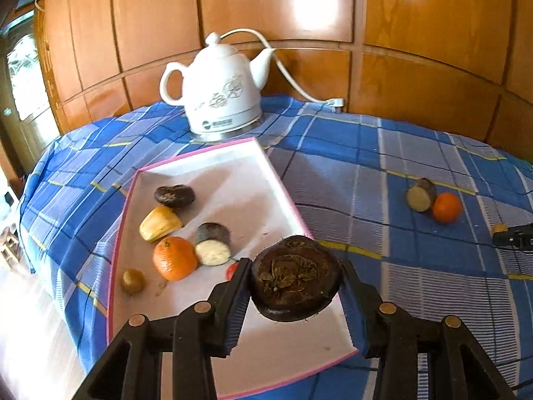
Suppose a cable pulls the white ceramic kettle and the dark brown round fruit at (294, 275) toward the lens at the same speed. Does the dark brown round fruit at (294, 275) arrive first?
A: yes
B: no

A

After exchanging the positions of the dark brown round fruit at (294, 275) and the white ceramic kettle, would the camera see the white ceramic kettle as the nearer of the two?
A: no
B: yes

B

After turning the picture upside down, would the white ceramic kettle end up nearer the top edge than the dark brown round fruit at (294, 275)?
A: no
B: yes

A

